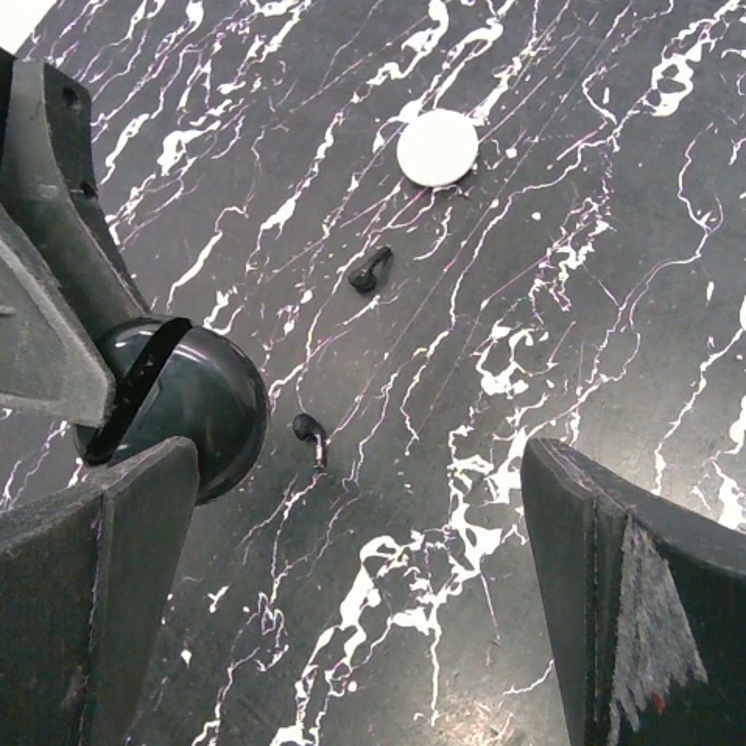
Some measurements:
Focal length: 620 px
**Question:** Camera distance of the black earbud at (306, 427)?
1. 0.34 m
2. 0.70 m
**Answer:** 1

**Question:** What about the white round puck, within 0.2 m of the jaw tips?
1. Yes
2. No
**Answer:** 2

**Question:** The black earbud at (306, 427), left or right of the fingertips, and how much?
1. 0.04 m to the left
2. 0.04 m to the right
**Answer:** 1

